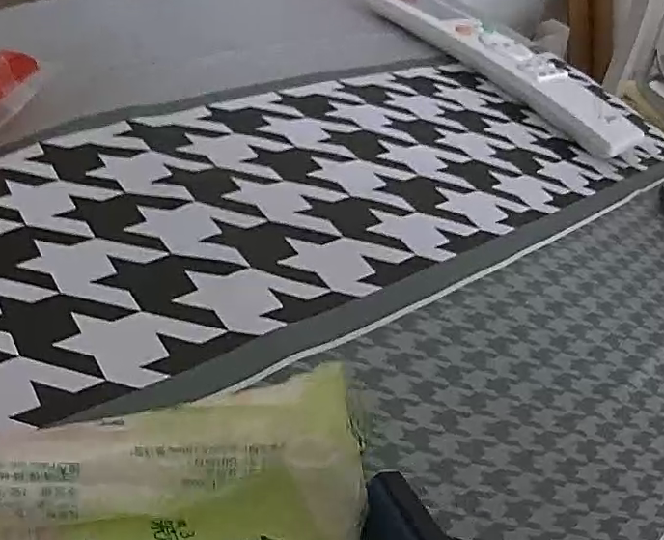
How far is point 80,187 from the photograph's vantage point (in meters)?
0.192

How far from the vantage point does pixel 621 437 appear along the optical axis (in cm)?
16.6

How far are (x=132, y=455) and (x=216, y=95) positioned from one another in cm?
19.3

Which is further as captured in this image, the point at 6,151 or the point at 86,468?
the point at 6,151

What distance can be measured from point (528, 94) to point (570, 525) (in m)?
0.226

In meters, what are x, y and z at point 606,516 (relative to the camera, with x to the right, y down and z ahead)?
(0.082, 0.064, 0.145)

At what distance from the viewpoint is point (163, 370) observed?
0.147 m

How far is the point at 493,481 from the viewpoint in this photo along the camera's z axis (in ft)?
0.478

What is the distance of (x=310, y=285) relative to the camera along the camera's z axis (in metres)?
0.180

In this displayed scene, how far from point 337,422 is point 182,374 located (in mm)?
56

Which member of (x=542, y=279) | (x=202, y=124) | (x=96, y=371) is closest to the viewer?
(x=96, y=371)

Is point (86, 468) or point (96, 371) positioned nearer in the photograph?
point (86, 468)

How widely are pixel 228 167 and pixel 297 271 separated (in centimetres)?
5.6

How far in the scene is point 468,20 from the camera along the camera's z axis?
344 millimetres

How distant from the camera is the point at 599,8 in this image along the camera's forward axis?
1.944m

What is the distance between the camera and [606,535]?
0.141 m

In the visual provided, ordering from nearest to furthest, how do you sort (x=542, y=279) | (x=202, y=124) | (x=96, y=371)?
1. (x=96, y=371)
2. (x=542, y=279)
3. (x=202, y=124)

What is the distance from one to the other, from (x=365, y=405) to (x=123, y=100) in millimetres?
166

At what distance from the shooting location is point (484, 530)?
0.135 meters

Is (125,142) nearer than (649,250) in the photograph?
Yes

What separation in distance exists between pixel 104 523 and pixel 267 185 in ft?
0.472

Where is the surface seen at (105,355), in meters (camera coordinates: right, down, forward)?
(-0.059, 0.022, 0.146)

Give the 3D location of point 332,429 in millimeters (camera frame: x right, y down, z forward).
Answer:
(1, 28, 105)
